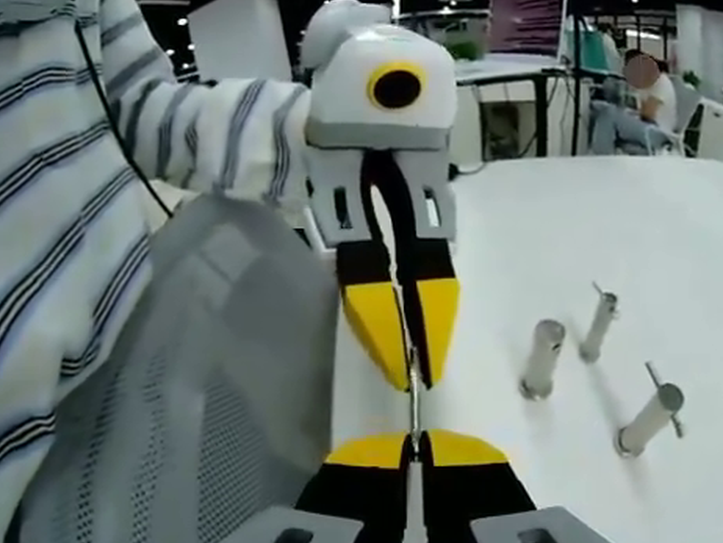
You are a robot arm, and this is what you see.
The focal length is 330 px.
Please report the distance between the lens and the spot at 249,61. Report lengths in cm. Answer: 348.3
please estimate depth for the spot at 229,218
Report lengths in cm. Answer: 27.9
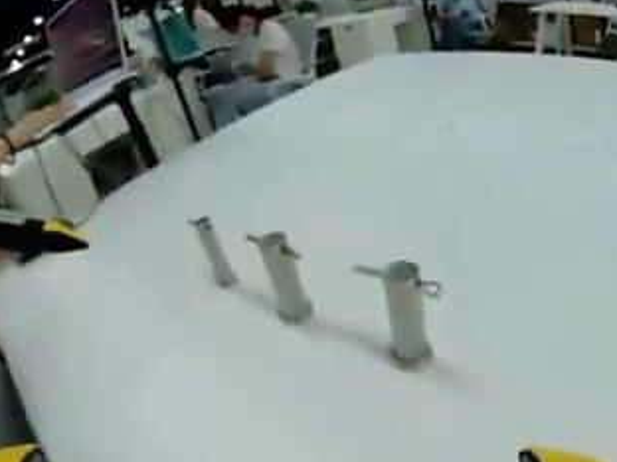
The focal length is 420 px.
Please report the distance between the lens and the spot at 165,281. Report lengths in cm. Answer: 38.2
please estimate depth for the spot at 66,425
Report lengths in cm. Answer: 24.3
